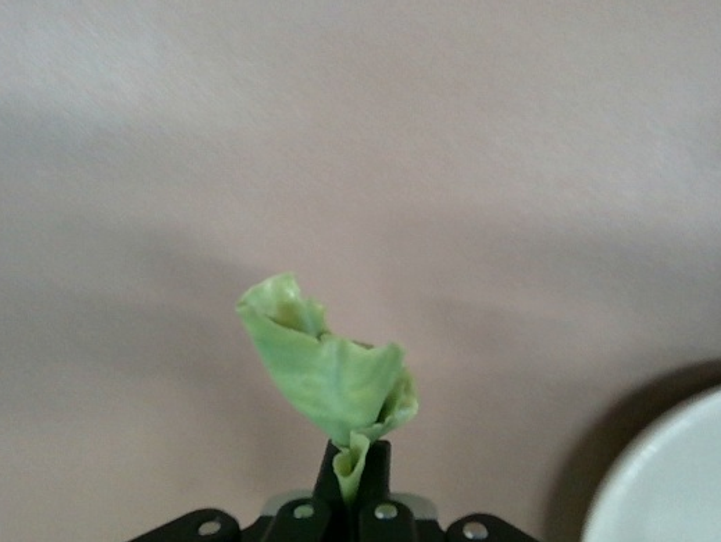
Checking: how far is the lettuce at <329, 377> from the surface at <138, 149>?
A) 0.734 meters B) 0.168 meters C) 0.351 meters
B)
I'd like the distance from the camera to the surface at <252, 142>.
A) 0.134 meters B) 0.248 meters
B)
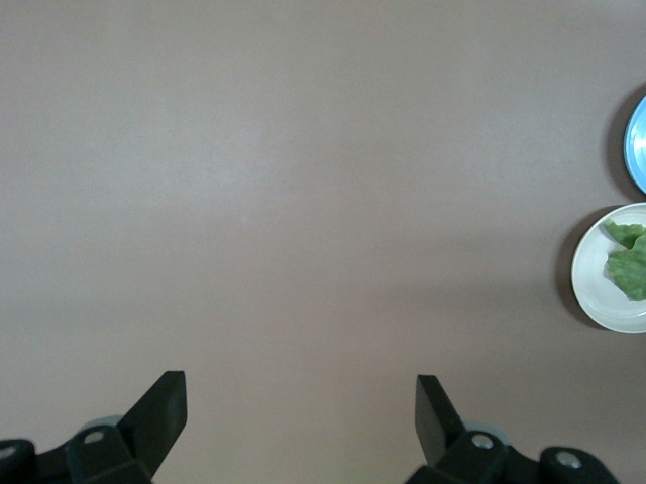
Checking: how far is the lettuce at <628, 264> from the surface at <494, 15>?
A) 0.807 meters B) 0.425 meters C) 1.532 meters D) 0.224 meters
B)
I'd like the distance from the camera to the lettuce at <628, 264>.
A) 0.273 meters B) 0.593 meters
B)
